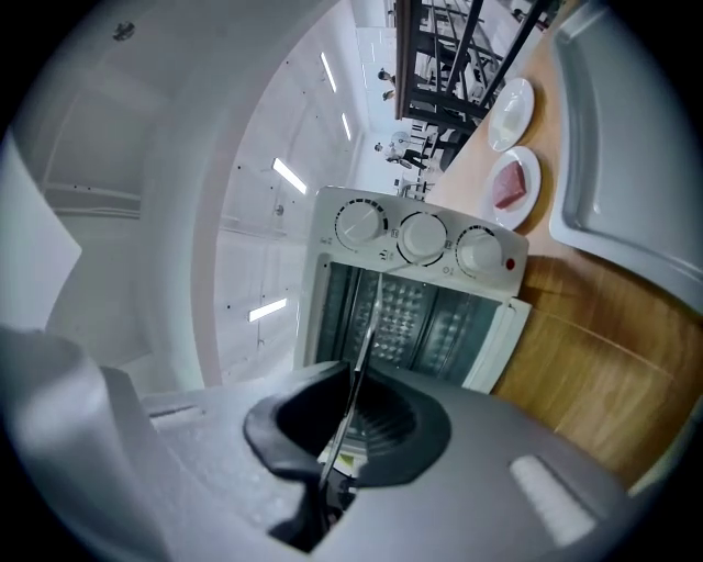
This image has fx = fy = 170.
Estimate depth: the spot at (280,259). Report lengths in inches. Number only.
151.7
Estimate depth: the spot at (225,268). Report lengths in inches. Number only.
93.6
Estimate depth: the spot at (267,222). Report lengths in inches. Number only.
123.5
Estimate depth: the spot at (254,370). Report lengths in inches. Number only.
114.8
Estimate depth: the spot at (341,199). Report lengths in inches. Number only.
6.4
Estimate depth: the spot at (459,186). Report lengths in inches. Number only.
15.9
